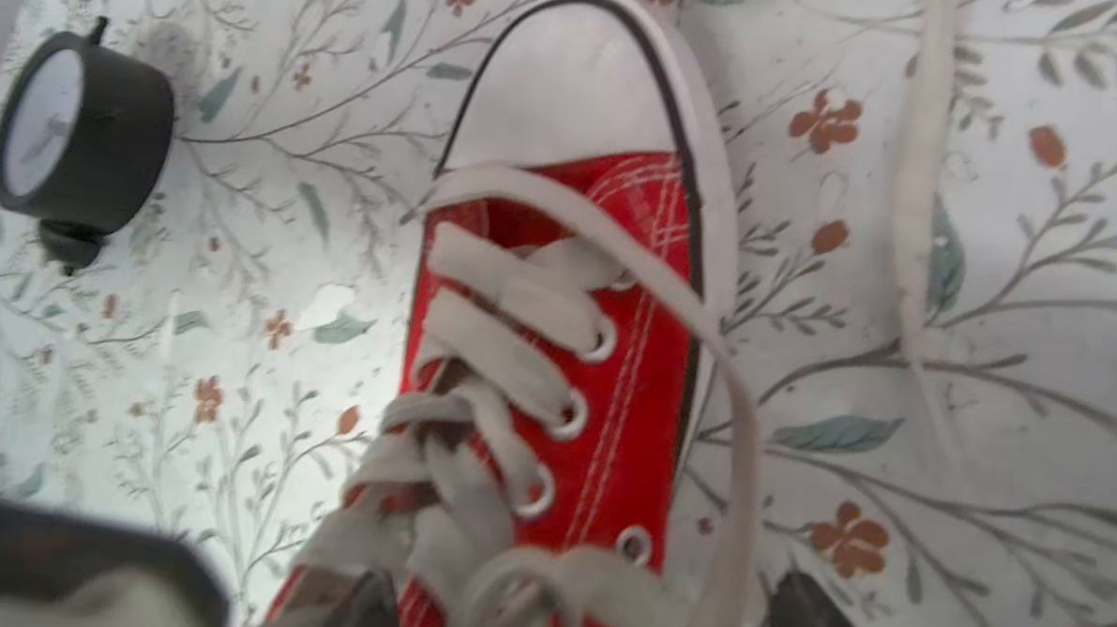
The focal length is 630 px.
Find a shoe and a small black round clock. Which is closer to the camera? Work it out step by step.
Shoe: at (508, 493), depth ≈ 12.5 cm
Small black round clock: at (83, 138), depth ≈ 28.4 cm
Depths: 12.5 < 28.4
Closer to the camera: shoe
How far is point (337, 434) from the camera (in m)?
0.225
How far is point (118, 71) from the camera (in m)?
0.301
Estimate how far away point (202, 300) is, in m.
0.278
